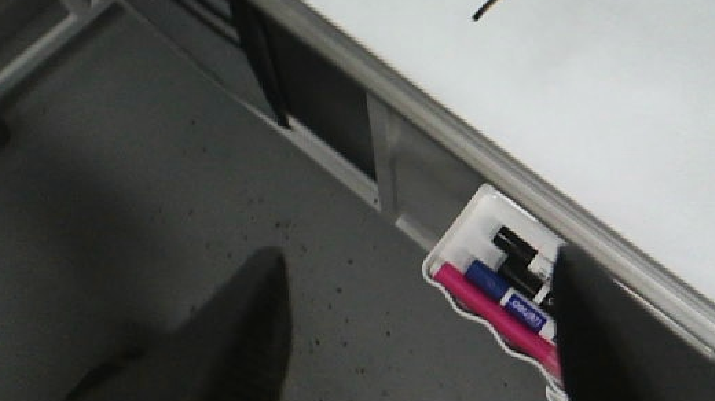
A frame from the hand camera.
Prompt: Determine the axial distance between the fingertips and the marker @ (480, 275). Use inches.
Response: 12.0

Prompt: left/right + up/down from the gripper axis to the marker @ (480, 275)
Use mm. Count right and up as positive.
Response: 40, -205

